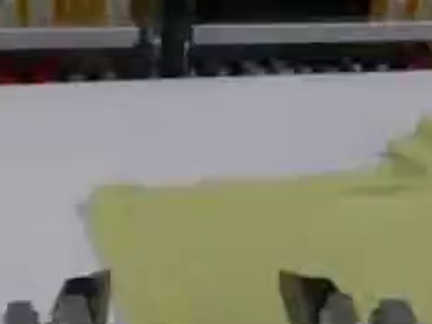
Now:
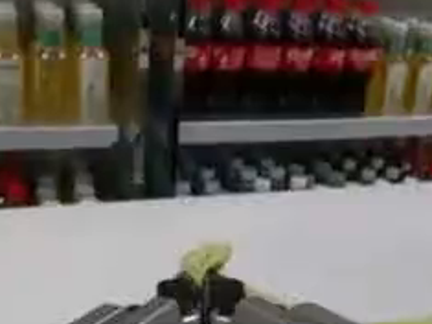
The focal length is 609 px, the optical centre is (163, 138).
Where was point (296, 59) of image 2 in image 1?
out of view
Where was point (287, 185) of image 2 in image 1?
hidden
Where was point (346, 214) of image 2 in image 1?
[314, 93]
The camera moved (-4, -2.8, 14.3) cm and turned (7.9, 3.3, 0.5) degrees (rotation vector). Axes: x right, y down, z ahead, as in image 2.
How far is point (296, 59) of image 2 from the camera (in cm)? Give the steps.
In image 1: out of view, so can't triangulate
Depth by eye ~ 116.2 cm
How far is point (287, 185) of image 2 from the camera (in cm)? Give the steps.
In image 1: hidden, so can't triangulate
Depth by eye ~ 125.7 cm
